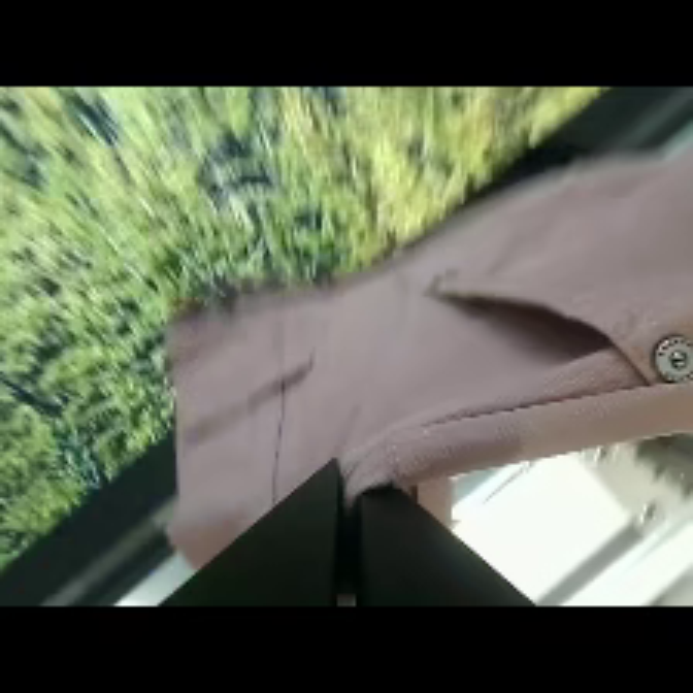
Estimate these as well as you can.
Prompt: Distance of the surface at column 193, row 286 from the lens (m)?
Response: 0.462 m.

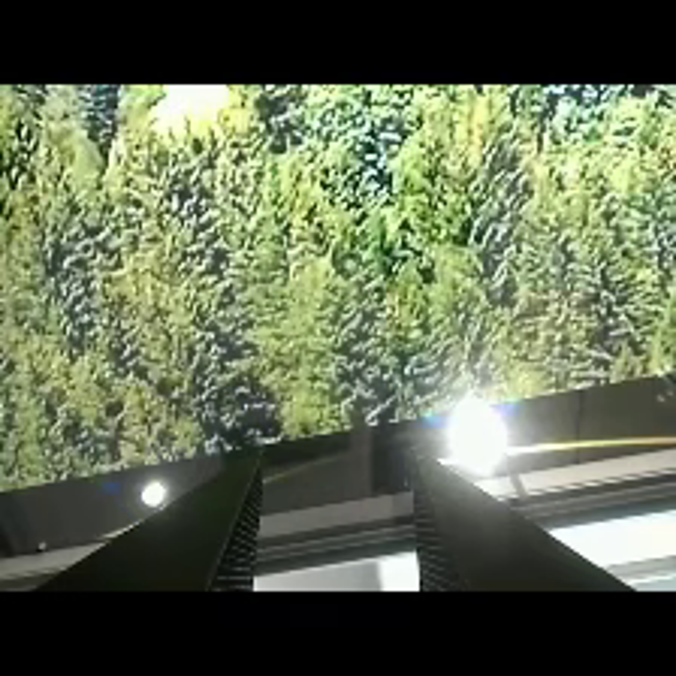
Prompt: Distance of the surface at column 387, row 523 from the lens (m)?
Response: 0.349 m.

